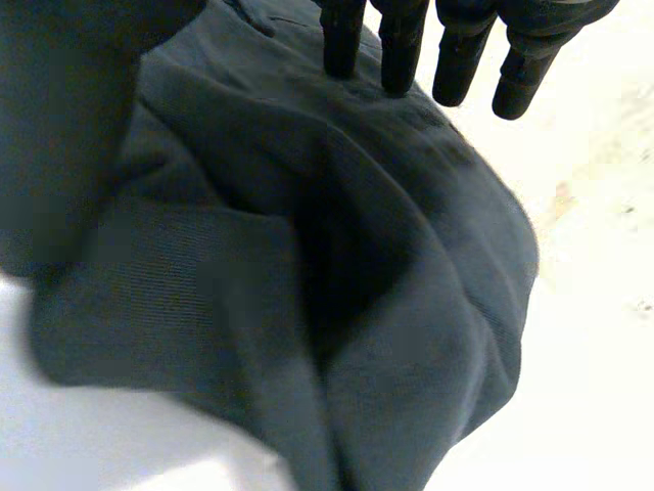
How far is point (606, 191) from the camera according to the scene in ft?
1.885

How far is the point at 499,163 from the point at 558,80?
14.8 cm

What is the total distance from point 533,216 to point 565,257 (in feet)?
0.253

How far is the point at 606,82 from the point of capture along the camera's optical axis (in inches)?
22.88

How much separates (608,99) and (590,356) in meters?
0.381

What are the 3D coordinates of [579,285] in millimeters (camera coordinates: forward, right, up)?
(587, 377, -64)

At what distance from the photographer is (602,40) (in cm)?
58.7

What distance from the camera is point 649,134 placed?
0.548 metres

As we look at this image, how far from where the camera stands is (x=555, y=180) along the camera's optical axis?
2.015ft

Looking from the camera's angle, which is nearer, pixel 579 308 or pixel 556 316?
pixel 556 316

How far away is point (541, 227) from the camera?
62.3 centimetres

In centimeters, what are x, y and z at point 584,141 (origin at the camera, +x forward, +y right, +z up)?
(59.5, 38.8, 15.0)

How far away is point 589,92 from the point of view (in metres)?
0.594

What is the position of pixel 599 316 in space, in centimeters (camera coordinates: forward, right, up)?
(57.1, 39.5, -10.6)

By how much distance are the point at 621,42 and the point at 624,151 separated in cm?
16.0

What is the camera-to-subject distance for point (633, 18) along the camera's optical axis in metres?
0.567

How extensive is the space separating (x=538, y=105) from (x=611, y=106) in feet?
0.321

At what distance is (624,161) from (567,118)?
0.103 m

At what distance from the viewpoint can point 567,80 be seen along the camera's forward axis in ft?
2.008
